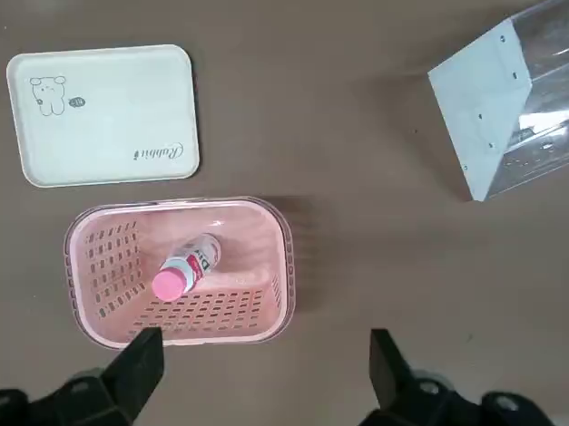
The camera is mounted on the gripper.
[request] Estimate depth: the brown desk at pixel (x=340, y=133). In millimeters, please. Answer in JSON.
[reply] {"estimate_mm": 609}
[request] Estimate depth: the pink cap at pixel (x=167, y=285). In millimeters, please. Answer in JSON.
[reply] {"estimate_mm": 432}
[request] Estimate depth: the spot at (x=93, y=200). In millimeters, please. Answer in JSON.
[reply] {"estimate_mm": 625}
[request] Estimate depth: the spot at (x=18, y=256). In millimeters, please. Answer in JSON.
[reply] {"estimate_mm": 638}
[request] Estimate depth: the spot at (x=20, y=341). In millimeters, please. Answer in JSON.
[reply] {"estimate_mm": 656}
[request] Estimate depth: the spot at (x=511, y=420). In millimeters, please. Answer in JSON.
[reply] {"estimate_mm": 82}
